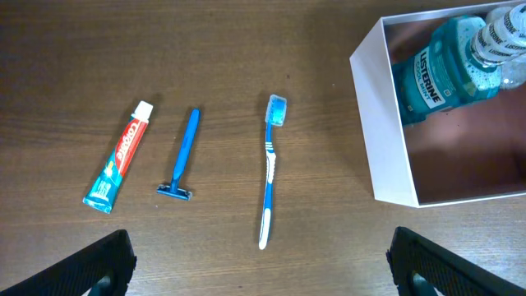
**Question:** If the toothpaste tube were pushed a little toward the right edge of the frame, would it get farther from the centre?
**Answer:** No

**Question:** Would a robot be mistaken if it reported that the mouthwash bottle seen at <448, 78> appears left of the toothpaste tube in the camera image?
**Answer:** Yes

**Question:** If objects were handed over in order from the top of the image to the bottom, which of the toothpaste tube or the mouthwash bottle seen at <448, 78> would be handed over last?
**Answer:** The toothpaste tube

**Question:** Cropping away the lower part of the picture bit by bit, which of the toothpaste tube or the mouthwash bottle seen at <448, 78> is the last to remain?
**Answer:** The mouthwash bottle

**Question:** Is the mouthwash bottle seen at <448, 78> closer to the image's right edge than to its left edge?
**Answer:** Yes

